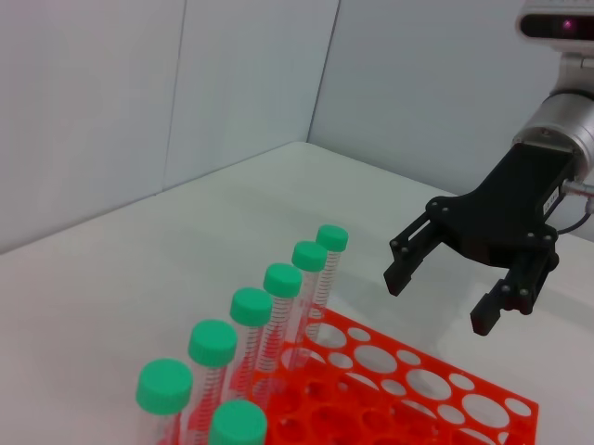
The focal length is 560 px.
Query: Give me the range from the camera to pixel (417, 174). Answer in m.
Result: 0.904 m
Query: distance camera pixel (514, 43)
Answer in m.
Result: 0.780 m
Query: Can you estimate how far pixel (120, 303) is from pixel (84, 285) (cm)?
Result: 3.6 cm
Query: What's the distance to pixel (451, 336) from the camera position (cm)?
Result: 51.0 cm
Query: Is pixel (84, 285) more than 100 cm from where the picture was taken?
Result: Nope
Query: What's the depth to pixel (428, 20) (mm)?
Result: 819 mm
